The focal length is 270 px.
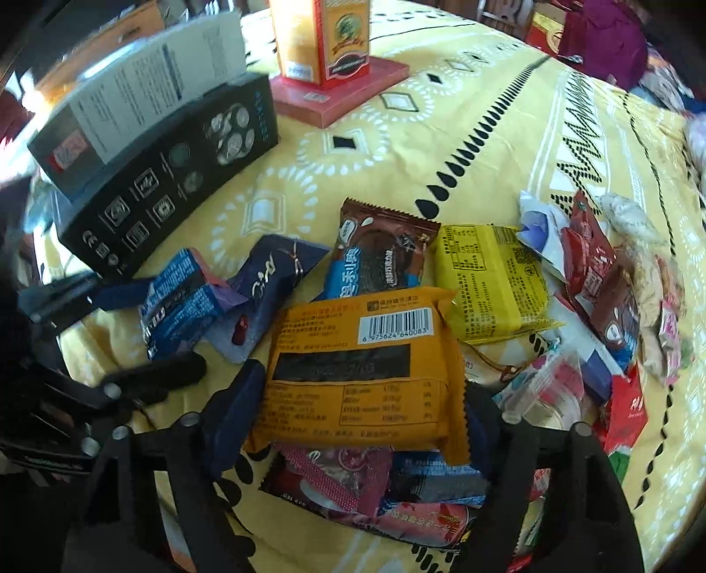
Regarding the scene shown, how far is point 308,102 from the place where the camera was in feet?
0.677

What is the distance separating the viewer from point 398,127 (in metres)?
0.211

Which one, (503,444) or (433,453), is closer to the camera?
(503,444)

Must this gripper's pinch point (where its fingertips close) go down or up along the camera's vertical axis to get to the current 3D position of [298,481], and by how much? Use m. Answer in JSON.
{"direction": "down", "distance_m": 0.048}

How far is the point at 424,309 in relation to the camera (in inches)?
4.37

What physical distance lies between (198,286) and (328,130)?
170 millimetres

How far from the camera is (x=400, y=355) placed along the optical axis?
101 millimetres

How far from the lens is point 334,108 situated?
0.693ft

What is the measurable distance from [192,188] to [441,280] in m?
0.189

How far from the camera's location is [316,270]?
158mm

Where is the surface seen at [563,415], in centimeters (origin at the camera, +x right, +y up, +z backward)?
(9.2, -5.3, -8.1)

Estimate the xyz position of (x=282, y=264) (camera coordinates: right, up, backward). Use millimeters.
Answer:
(-38, 16, -144)

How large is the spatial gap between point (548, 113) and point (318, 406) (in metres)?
0.469

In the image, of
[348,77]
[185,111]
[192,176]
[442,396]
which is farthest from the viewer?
[348,77]

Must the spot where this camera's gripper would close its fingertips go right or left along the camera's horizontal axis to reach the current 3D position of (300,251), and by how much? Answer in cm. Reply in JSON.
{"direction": "left", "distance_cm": 2.9}

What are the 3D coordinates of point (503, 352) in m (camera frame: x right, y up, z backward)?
(0.088, -0.034, -0.137)

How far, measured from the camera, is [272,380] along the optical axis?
0.112 m

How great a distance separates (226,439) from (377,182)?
7.07 inches

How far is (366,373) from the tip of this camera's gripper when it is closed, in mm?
30

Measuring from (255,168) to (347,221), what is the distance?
95mm

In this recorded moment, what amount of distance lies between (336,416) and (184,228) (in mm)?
167

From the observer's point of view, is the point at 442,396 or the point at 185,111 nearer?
the point at 442,396

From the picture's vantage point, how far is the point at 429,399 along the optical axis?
0.086 meters

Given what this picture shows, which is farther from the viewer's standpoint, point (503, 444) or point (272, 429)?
point (272, 429)

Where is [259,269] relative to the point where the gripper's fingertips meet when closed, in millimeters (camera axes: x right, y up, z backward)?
(-52, 50, -14)

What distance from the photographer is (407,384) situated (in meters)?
0.092

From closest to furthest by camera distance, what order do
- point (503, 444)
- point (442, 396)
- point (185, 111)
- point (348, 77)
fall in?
1. point (503, 444)
2. point (442, 396)
3. point (185, 111)
4. point (348, 77)
